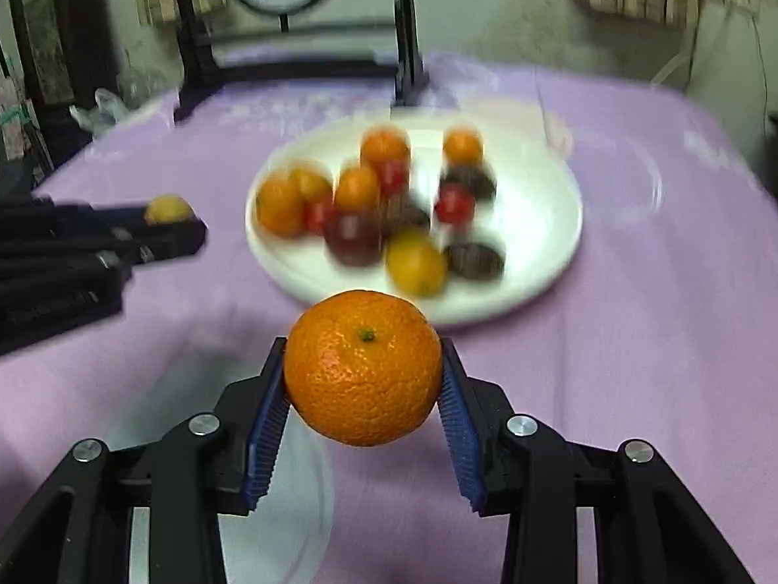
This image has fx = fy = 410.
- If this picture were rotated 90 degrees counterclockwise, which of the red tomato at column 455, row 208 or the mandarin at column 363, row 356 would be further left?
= the red tomato
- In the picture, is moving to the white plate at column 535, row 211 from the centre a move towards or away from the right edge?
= towards
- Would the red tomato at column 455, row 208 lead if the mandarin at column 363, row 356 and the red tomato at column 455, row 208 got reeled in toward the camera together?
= no
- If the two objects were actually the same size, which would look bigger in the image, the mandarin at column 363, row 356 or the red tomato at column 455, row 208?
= the mandarin
